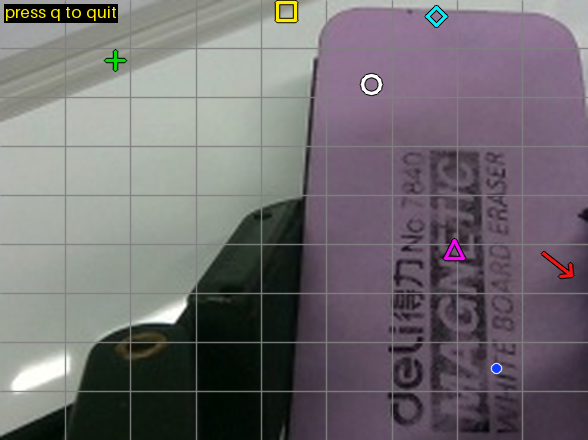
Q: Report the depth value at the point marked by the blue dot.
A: The camera is 0.074 meters from the point marked by the blue dot.
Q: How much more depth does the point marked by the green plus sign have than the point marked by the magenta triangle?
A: The point marked by the green plus sign is farther by 0.074 meters.
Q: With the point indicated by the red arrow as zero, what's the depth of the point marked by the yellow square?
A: Estimated 0.073 meters.
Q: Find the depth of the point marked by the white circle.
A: It's about 0.093 meters away.
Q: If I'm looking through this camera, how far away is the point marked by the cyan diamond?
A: Depth: 0.096 meters.
